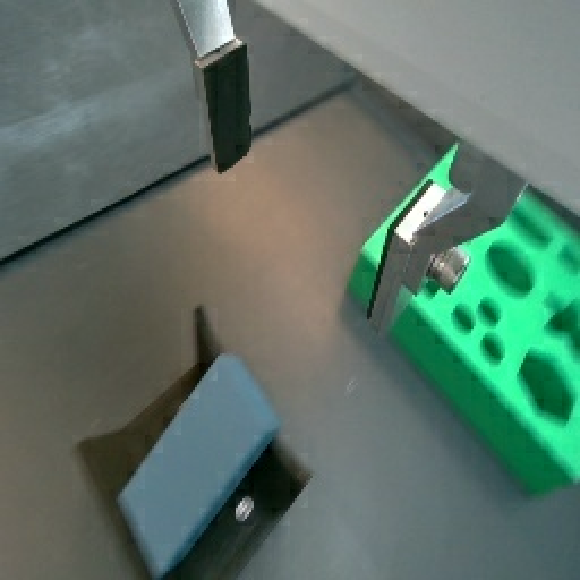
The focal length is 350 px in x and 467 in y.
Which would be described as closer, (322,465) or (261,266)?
(322,465)

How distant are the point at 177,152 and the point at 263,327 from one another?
0.189 meters

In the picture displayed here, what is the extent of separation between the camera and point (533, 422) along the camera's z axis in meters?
0.299

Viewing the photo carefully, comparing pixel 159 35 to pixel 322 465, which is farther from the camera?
pixel 159 35

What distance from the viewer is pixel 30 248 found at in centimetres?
33.9

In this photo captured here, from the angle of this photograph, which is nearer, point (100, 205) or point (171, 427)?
point (171, 427)

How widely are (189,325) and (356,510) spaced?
193 mm

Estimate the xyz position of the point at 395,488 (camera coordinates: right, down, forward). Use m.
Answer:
(0.097, 0.129, 0.304)

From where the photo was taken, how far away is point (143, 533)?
22.5 cm

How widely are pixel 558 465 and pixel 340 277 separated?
0.748 ft

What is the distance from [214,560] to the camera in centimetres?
25.1

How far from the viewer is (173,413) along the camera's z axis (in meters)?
0.290

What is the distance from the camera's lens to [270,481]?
0.275 meters

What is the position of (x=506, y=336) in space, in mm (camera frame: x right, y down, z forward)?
(212, 33, 334)

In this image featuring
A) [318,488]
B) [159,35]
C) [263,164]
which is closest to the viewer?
[318,488]

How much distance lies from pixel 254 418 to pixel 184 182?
0.268 meters

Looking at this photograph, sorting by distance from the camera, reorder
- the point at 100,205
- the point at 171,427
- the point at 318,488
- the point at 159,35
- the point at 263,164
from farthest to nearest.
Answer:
the point at 263,164, the point at 159,35, the point at 100,205, the point at 318,488, the point at 171,427

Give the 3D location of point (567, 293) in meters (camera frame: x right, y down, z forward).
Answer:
(0.304, 0.003, 0.375)

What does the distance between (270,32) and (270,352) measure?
1.100 ft

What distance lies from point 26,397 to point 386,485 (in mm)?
303

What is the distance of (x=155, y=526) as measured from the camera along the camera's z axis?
0.224 m

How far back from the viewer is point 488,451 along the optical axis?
1.098ft

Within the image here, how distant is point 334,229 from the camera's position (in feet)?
1.392
